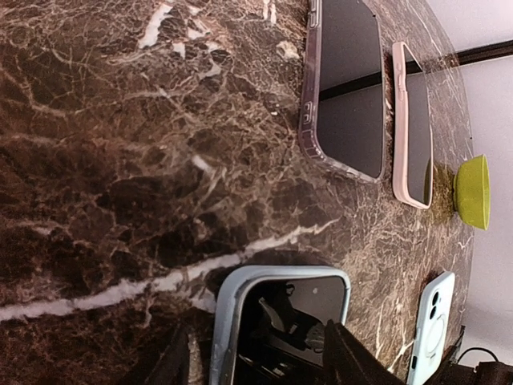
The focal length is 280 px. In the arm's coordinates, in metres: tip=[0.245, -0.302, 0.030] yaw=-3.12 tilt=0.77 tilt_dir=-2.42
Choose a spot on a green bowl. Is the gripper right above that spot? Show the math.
Green bowl: pixel (473, 178)
Where the gripper would land: (245, 333)
Gap right in the image ~ 0.353 m
Gap up in the image ~ 0.078 m
Image right, in the arm's axes = (cos(yaw), sin(yaw)) = (cos(-3.12), sin(-3.12)) = (-1.000, -0.022)
Image up, in the arm's axes = (-sin(yaw), cos(yaw)) = (0.022, -1.000)
Move = gap right * image right + gap up * image up = 0.353 * (-1.000, -0.022) + 0.078 * (0.022, -1.000) = (-0.351, -0.086) m
Target = tip + move = (0.245, -0.302) + (-0.351, -0.086) = (-0.106, -0.388) m
Length of the move = sqrt((-0.351)**2 + (-0.086)**2) = 0.361 m
Lined up (within 0.02 m)? 0.361 >= 0.02, so no
